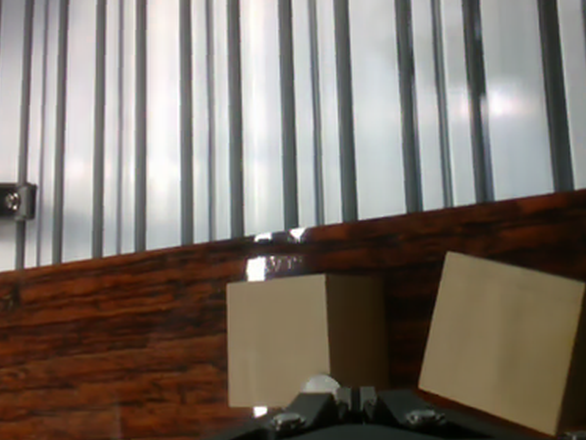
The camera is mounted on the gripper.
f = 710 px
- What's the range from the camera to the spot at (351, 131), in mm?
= 402
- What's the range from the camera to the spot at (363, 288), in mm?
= 357
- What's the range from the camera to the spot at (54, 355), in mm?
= 511
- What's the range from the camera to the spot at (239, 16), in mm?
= 457
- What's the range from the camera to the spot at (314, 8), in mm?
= 426
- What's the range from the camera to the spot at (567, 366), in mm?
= 266
